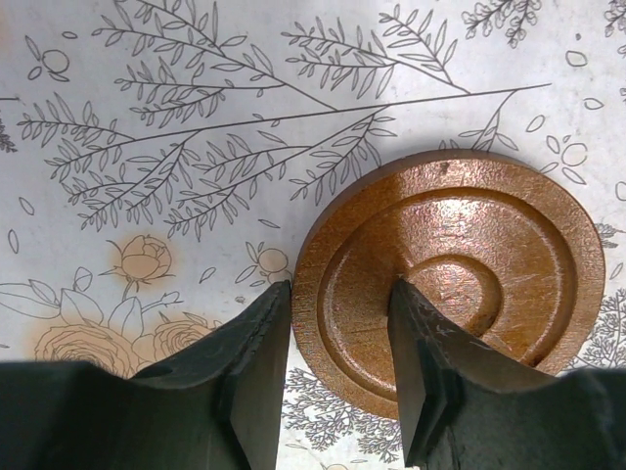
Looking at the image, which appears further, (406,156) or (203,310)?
(203,310)

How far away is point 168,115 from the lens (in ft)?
0.43

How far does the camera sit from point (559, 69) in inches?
4.62

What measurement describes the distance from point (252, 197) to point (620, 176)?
0.401 ft

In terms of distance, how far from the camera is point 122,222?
14.6cm

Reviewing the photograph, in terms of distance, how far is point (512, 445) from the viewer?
1.88 inches

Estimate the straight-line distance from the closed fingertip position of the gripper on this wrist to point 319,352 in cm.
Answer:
2.5

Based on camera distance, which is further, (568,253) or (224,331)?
(568,253)

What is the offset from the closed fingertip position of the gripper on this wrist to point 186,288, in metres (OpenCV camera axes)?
(-0.057, -0.001, 0.008)

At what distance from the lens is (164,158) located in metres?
0.14

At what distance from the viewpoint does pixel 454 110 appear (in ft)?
0.41

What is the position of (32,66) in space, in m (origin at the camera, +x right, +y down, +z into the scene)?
(-0.079, -0.048, 0.126)

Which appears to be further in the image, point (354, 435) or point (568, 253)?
point (354, 435)

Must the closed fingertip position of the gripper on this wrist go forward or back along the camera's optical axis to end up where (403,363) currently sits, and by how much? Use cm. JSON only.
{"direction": "back", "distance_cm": 3.4}

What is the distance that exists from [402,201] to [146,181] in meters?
0.08

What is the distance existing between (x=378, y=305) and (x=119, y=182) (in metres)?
0.10

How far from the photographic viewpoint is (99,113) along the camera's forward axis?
13.1cm

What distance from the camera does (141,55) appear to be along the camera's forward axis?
12.3 cm

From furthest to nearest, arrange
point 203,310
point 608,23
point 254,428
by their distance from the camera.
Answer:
point 203,310 > point 608,23 > point 254,428

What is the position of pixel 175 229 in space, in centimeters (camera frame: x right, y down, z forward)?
(-4.6, -0.2, 14.6)

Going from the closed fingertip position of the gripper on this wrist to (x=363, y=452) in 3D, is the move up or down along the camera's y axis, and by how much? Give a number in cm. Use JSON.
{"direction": "down", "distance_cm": 8.0}

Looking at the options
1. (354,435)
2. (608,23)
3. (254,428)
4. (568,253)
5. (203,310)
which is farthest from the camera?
(354,435)

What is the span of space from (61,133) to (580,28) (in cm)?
15.6

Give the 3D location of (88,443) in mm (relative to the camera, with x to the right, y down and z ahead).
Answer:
(-18, 17, 35)

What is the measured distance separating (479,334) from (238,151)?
107mm

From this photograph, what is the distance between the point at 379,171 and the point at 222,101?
0.05 metres

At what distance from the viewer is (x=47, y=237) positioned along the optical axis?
0.492 feet
